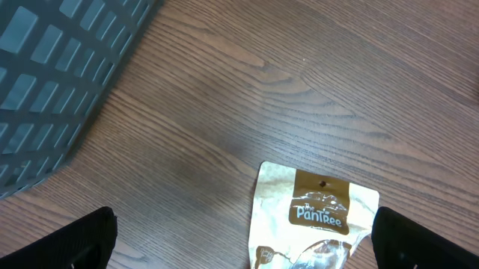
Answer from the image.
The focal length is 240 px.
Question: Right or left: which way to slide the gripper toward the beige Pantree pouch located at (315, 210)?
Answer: Right.

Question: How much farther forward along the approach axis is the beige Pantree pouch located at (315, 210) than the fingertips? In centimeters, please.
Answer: 14.4 cm.

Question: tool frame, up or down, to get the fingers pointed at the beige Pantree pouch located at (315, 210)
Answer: Down.

